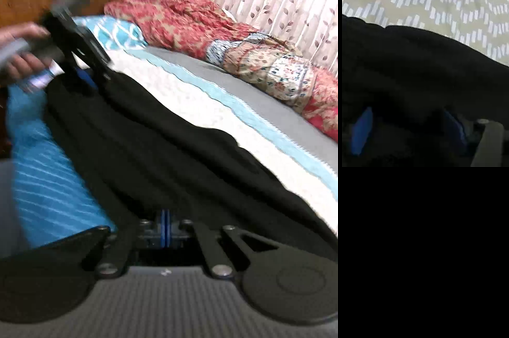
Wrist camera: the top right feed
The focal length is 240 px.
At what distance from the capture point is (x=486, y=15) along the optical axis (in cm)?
27.7

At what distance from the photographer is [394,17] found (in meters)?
0.214

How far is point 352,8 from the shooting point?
0.200 meters

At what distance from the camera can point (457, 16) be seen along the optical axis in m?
0.255

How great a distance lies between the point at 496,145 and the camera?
0.080 metres

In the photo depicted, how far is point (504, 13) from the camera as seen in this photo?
29.4cm

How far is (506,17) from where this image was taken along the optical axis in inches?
11.54
